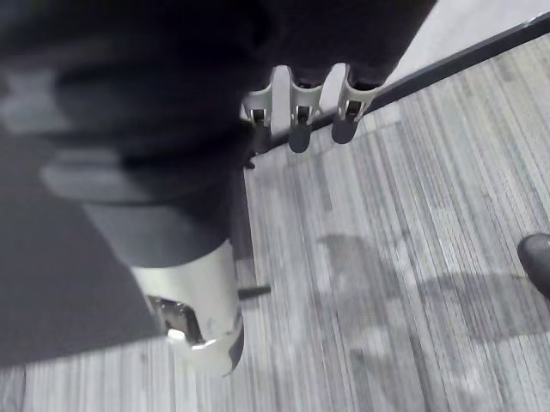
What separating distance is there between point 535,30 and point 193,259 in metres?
0.80

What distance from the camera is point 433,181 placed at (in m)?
0.60

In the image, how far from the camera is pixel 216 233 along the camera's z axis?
6.1 centimetres

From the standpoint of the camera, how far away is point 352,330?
58.8 cm

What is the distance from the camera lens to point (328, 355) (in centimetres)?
59.5

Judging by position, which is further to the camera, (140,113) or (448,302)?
(448,302)

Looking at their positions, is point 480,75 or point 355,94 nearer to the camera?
point 355,94

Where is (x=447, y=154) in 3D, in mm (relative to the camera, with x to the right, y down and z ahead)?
(417, -139, 598)

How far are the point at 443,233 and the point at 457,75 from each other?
14.71 inches

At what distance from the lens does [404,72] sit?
564mm

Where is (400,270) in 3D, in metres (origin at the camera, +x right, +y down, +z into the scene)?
(0.301, 0.126, 0.582)

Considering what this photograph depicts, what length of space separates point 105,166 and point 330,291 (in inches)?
24.66

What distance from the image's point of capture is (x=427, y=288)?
563mm

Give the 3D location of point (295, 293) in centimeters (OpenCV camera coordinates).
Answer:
(6.9, 19.6, 63.9)

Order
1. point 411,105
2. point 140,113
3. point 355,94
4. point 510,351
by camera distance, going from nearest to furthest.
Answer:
1. point 140,113
2. point 355,94
3. point 510,351
4. point 411,105

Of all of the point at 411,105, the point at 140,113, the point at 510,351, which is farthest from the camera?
the point at 411,105

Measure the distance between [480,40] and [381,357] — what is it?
0.69 m

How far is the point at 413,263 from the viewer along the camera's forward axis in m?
0.58

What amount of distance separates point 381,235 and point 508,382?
0.36m

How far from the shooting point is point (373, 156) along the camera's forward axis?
2.105ft

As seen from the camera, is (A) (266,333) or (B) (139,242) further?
(A) (266,333)

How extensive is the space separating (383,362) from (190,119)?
67.3 cm

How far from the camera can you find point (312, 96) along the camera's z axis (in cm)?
12.7
